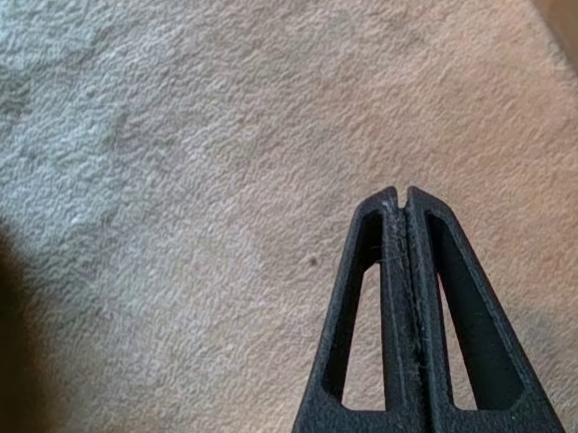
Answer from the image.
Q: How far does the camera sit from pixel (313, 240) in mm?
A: 661
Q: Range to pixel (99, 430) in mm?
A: 657
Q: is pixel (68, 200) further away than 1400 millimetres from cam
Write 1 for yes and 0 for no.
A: 0
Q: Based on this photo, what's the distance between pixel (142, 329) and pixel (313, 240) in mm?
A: 193
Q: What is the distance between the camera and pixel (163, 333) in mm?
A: 662
